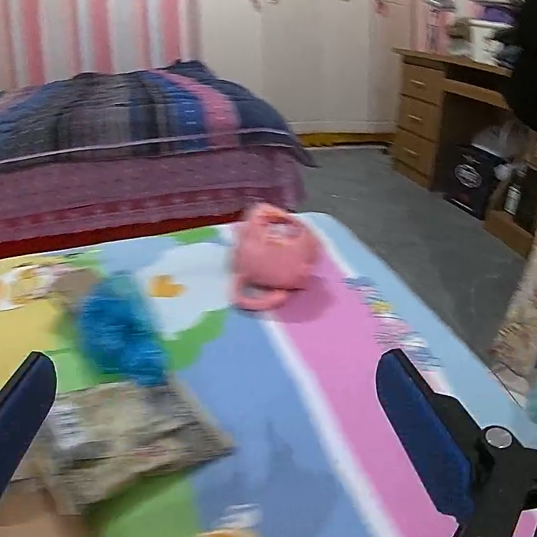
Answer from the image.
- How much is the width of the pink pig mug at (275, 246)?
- ~7.5 centimeters.
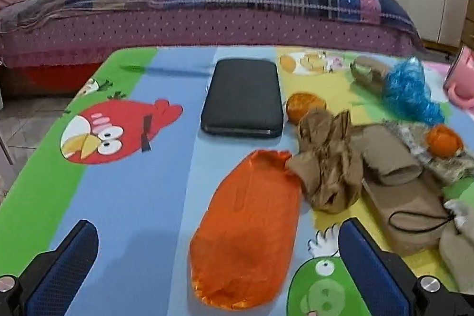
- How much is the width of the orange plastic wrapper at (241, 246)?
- ~6.4 centimeters.
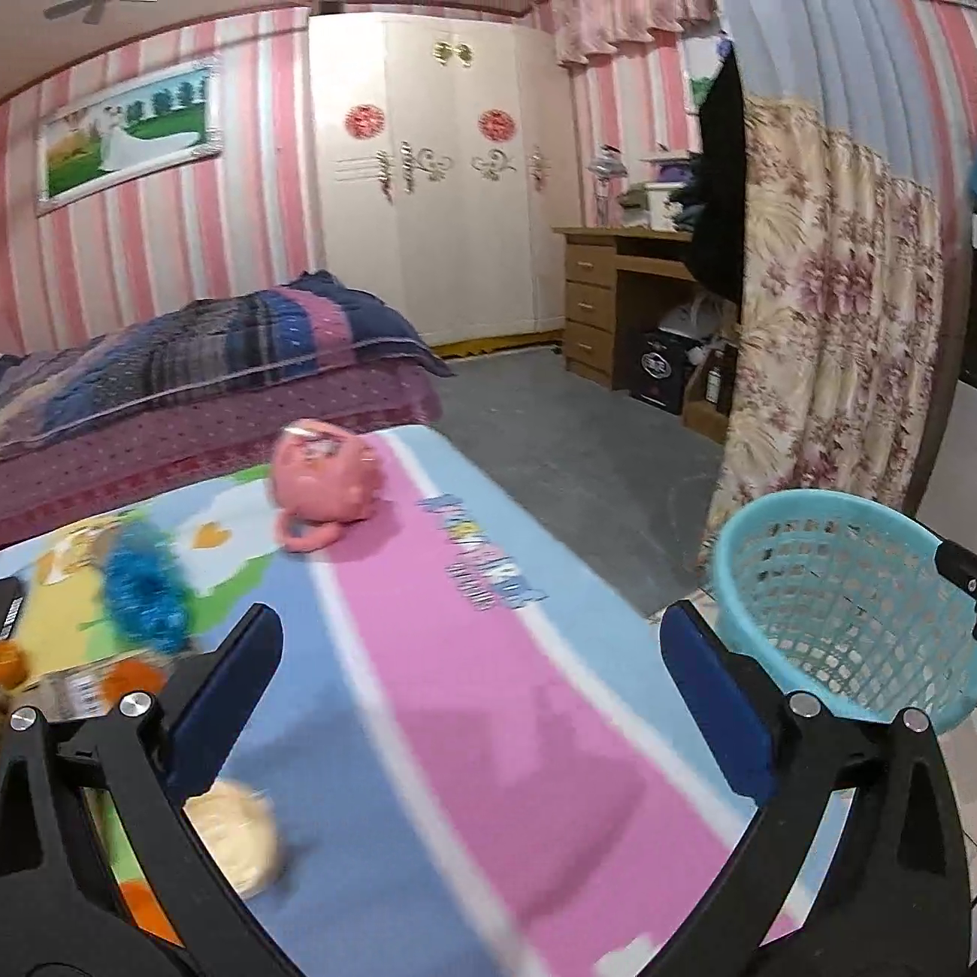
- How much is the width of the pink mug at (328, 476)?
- ~8.6 centimeters.
